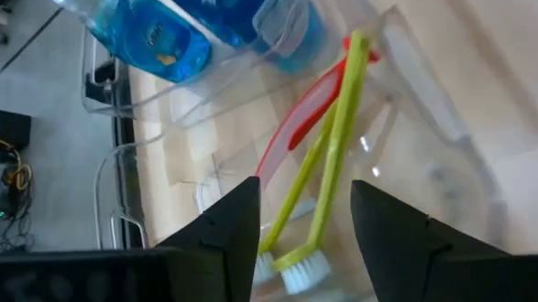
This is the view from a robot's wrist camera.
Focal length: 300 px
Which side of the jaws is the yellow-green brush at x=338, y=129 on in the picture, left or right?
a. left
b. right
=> b. right
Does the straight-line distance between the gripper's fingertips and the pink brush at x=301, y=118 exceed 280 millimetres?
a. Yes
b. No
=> b. No
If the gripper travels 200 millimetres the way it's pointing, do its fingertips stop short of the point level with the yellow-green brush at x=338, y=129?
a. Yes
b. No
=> b. No
